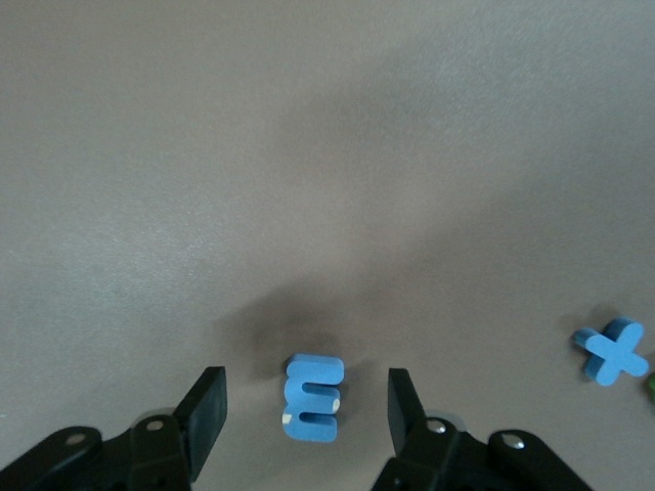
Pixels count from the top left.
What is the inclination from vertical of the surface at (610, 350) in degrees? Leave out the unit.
89

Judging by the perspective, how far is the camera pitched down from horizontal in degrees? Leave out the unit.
81

